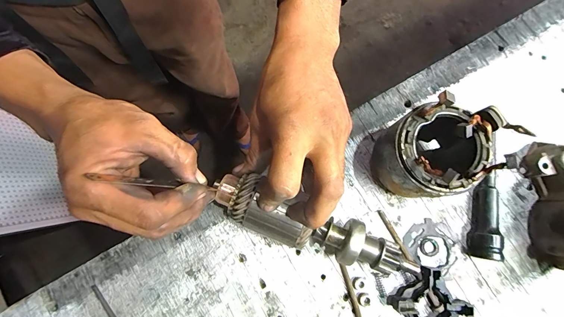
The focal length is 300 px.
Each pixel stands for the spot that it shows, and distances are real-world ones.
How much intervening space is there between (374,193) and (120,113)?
0.235m

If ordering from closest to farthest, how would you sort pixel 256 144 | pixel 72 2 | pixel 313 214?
pixel 313 214 < pixel 256 144 < pixel 72 2

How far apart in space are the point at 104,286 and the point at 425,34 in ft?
4.836

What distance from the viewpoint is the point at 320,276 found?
284 millimetres

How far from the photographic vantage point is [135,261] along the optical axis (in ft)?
0.936

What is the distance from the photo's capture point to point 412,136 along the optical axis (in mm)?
229

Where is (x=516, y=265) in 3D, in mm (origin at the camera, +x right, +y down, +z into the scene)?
(227, 104, 289)

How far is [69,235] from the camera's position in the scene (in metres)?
1.257

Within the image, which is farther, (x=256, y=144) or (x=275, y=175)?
(x=256, y=144)

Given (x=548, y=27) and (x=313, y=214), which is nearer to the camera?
(x=313, y=214)

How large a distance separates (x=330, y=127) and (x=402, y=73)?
3.988 feet

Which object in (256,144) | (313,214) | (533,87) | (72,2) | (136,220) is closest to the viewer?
(136,220)

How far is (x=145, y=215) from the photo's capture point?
19.2 centimetres

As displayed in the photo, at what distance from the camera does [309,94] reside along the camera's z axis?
0.733 ft

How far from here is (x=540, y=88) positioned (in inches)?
12.81

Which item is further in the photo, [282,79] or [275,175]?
[282,79]

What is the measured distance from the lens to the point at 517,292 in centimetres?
28.4

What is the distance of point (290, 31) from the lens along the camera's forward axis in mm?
242

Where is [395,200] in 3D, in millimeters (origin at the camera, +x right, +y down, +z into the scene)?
(114, 42, 299)

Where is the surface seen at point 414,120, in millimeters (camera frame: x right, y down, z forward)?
(104, -30, 232)

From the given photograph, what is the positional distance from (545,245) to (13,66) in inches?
18.71

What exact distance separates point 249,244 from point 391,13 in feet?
4.461

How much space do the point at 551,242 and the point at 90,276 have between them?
1.414 ft
